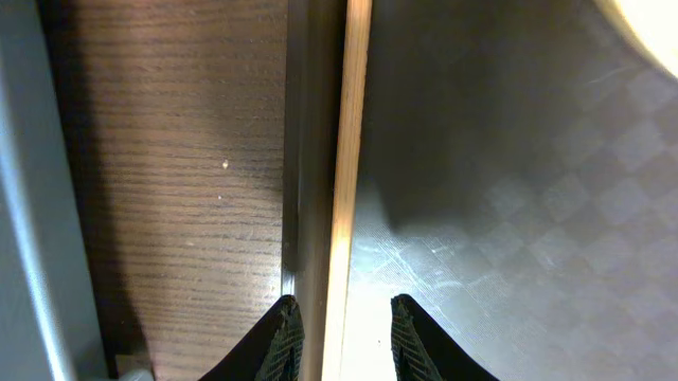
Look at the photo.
Operator: depth of the thin wooden chopstick near [346, 181]
Answer in cm. Roughly is fine.
Robot: 11 cm.
Operator: What's the range from the camera to pixel [545, 280] (cm)? Roughly is fine.
Robot: 12 cm.
Operator: depth from camera for pixel [70, 333]
Answer in cm. Roughly is fine.
Robot: 12 cm.
Operator: depth of pixel [368, 216]
Answer in cm. Roughly is fine.
Robot: 12 cm.
Operator: From the camera, how far is pixel [409, 191] (cm)? Roughly is fine.
Robot: 11 cm.
